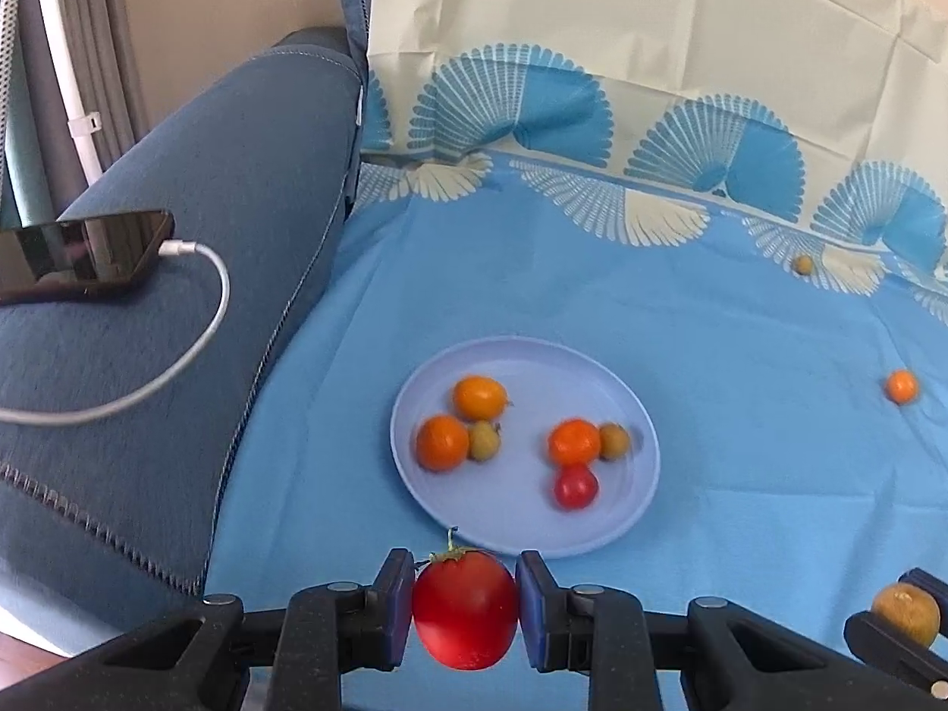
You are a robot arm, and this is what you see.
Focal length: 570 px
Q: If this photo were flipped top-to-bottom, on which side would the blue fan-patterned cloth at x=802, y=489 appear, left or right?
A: right
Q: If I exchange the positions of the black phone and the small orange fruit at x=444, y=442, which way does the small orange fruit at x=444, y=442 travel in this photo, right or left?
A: left
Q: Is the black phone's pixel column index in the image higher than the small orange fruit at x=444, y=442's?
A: no
